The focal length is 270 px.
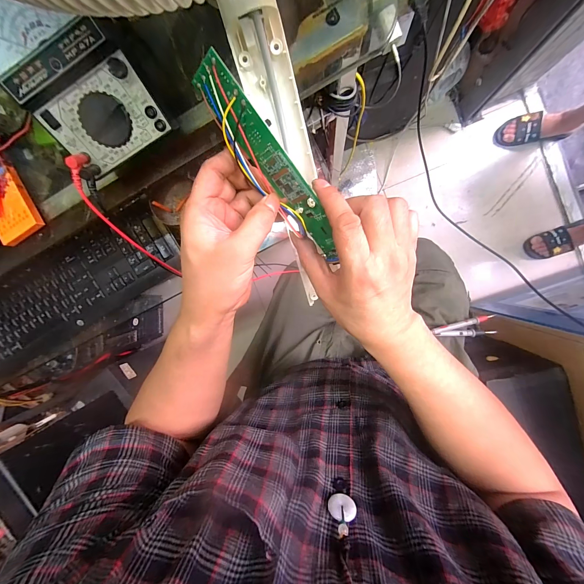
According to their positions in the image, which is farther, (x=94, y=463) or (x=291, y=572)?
(x=94, y=463)

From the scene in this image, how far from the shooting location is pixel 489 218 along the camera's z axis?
1.105 m

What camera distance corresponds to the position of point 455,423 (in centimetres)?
27.9

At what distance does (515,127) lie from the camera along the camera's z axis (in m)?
1.028

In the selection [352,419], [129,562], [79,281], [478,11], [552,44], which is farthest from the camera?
[552,44]

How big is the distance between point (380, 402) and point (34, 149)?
590 mm

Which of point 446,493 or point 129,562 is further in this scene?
point 446,493

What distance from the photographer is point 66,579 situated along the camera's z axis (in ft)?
0.549

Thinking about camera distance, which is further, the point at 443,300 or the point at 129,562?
the point at 443,300

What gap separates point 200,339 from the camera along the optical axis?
0.252m

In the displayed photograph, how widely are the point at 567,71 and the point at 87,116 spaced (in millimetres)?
1904

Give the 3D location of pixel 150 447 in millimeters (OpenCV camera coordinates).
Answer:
(-143, 157, 276)

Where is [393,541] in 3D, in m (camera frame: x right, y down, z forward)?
(0.083, 0.206, 0.226)

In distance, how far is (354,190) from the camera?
41.92 inches

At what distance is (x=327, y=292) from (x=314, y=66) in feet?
0.839

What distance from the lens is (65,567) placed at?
0.565 feet

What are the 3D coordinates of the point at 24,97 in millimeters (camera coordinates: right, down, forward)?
(-244, -178, 243)

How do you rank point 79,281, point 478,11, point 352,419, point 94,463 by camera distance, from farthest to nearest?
point 478,11
point 79,281
point 352,419
point 94,463

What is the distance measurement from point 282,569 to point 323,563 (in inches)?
1.32

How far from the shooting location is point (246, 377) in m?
0.609

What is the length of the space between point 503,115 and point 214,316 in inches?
56.01

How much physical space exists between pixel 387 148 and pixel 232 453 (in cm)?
120.7

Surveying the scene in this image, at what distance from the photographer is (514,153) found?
1084 millimetres
